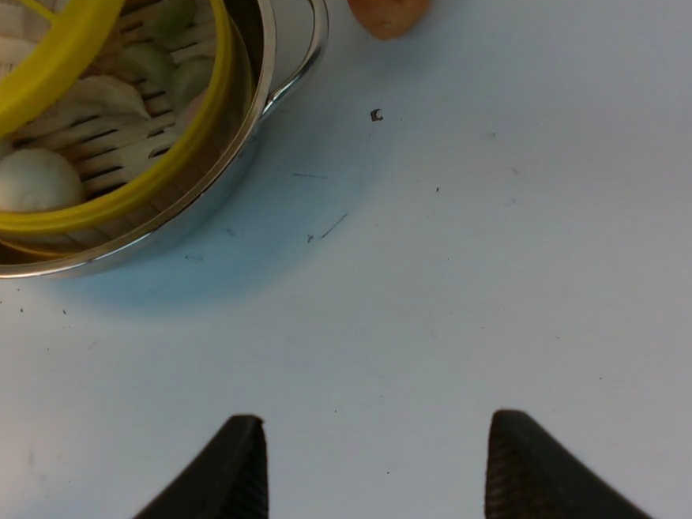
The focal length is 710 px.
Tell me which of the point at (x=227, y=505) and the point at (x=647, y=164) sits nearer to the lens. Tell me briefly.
Looks like the point at (x=227, y=505).
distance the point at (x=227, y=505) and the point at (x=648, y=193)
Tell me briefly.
Just about 40.0 centimeters.
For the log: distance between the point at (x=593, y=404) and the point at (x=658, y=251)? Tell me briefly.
My estimate is 9.9 centimeters.
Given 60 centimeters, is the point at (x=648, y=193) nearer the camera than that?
Yep
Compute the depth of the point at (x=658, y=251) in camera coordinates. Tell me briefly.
Maybe 41.6 centimeters.
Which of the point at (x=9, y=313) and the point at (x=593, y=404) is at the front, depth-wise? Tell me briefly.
It looks like the point at (x=593, y=404) is nearer.
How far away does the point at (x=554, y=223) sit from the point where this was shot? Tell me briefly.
That's 43.4 centimeters.
